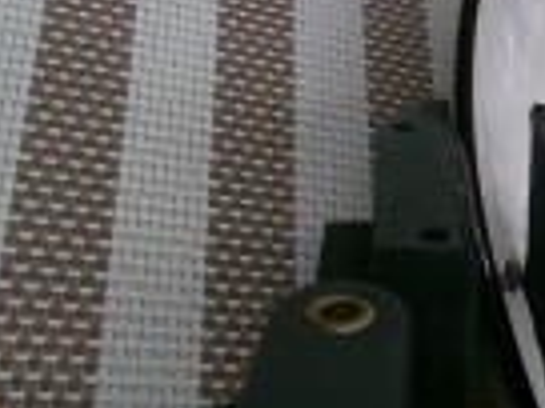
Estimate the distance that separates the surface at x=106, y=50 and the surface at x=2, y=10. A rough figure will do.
13 mm.
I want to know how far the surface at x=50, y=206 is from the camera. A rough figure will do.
107 mm.
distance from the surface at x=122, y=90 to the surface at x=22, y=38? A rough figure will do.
14 mm.
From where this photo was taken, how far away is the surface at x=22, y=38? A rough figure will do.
115 mm.
